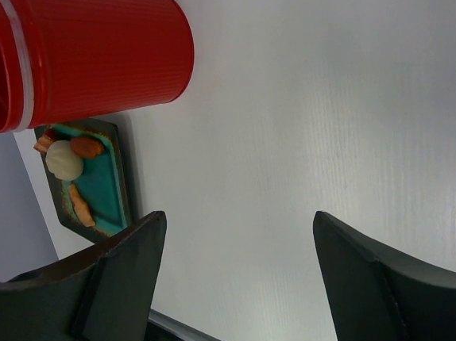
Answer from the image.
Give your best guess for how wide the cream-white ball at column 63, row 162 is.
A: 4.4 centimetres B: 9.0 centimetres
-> A
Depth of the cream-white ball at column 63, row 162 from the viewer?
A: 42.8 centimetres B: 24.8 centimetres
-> A
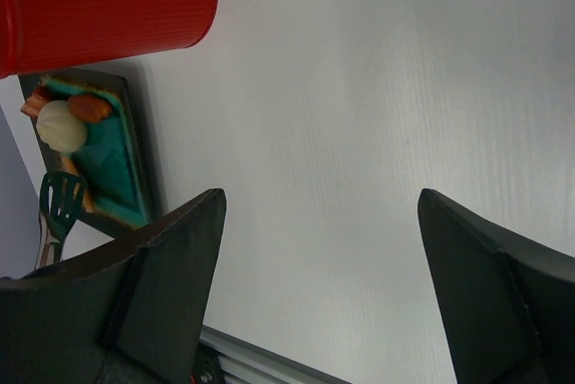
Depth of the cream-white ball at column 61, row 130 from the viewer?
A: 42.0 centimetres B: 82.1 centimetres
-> A
